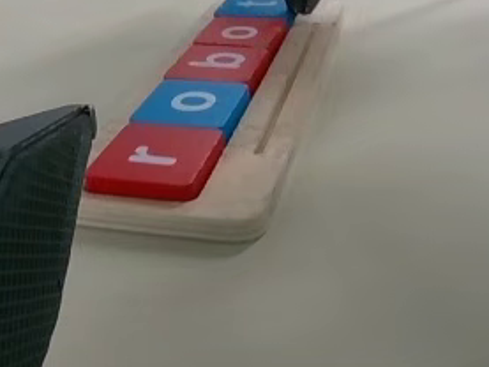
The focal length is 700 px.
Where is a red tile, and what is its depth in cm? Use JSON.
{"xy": [205, 62], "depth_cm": 25.2}
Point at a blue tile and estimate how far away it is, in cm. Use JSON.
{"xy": [179, 101], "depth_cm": 22.1}
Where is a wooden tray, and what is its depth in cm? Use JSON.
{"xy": [233, 207], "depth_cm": 17.7}
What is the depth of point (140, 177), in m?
0.183
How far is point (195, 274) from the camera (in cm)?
16.1
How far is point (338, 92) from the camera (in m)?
0.245
